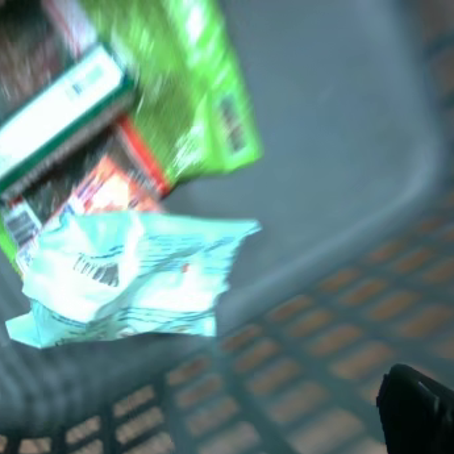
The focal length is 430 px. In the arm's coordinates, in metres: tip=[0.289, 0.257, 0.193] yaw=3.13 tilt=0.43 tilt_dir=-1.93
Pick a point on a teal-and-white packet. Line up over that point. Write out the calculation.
Teal-and-white packet: at (124, 275)
Going straight down, the gripper lands at: (132, 291)
Gap right in the image ≈ -0.004 m
Gap up in the image ≈ 0.009 m
Image right, in the arm's axes = (cos(yaw), sin(yaw)) = (cos(3.13), sin(3.13)) = (-1.000, 0.012)
Image up, in the arm's axes = (-sin(yaw), cos(yaw)) = (-0.012, -1.000)
Move = gap right * image right + gap up * image up = -0.004 * (-1.000, 0.012) + 0.009 * (-0.012, -1.000) = (0.004, -0.009) m
New position = tip + move = (0.289, 0.257) + (0.004, -0.009) = (0.293, 0.248) m
Distance to move = sqrt(0.004^2 + (-0.009)^2) = 0.010 m
Lined up to begin with (within 0.02 m)? 0.010 < 0.02, so yes
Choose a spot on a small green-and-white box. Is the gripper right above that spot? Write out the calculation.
Small green-and-white box: at (45, 119)
Going straight down, the gripper lands at: (132, 291)
Gap right in the image ≈ -0.042 m
Gap up in the image ≈ 0.084 m
Image right, in the arm's axes = (cos(yaw), sin(yaw)) = (cos(3.13), sin(3.13)) = (-1.000, 0.012)
Image up, in the arm's axes = (-sin(yaw), cos(yaw)) = (-0.012, -1.000)
Move = gap right * image right + gap up * image up = -0.042 * (-1.000, 0.012) + 0.084 * (-0.012, -1.000) = (0.041, -0.085) m
New position = tip + move = (0.289, 0.257) + (0.041, -0.085) = (0.330, 0.172) m
Distance to move = sqrt(0.041^2 + (-0.085)^2) = 0.094 m
Lined up (within 0.02 m)? 0.094 >= 0.02, so no
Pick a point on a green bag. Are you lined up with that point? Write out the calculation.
Green bag: at (190, 91)
Going straight down, the gripper lands at: (132, 291)
Gap right in the image ≈ 0.034 m
Gap up in the image ≈ 0.109 m
Image right, in the arm's axes = (cos(yaw), sin(yaw)) = (cos(3.13), sin(3.13)) = (-1.000, 0.012)
Image up, in the arm's axes = (-sin(yaw), cos(yaw)) = (-0.012, -1.000)
Move = gap right * image right + gap up * image up = 0.034 * (-1.000, 0.012) + 0.109 * (-0.012, -1.000) = (-0.035, -0.109) m
New position = tip + move = (0.289, 0.257) + (-0.035, -0.109) = (0.254, 0.148) m
Distance to move = sqrt((-0.035)^2 + (-0.109)^2) = 0.114 m
Lined up (within 0.02 m)? 0.114 >= 0.02, so no
